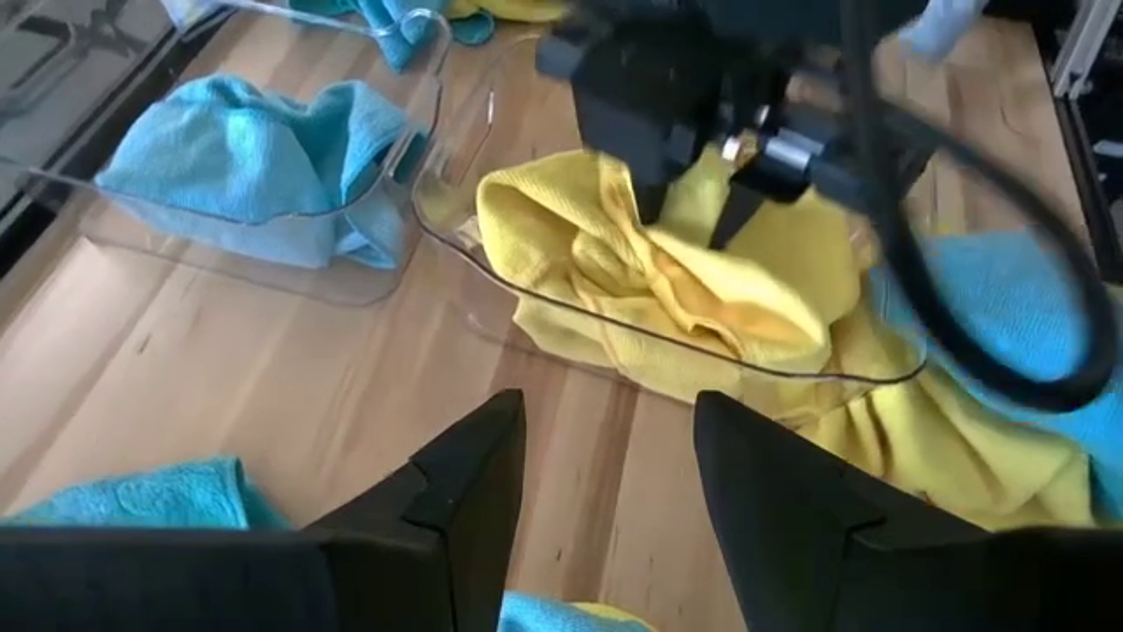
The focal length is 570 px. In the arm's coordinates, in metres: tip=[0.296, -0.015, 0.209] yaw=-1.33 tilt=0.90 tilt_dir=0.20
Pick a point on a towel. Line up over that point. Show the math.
Towel: pixel (581, 262)
Going straight down, the gripper lands at: (564, 579)
Gap right in the picture ≈ 0.005 m
Gap up in the picture ≈ 0.156 m
Picture right, in the arm's axes = (cos(yaw), sin(yaw)) = (cos(-1.33), sin(-1.33)) = (0.238, -0.971)
Picture up, in the arm's axes = (-sin(yaw), cos(yaw)) = (0.971, 0.238)
Move = gap right * picture right + gap up * picture up = 0.005 * (0.238, -0.971) + 0.156 * (0.971, 0.238) = (0.153, 0.032) m
Goal = tip + move = (0.296, -0.015) + (0.153, 0.032) = (0.449, 0.017) m
Length of the move = sqrt(0.153^2 + 0.032^2) = 0.156 m
Lined up before moving (within 0.02 m)? 0.156 >= 0.02, so no
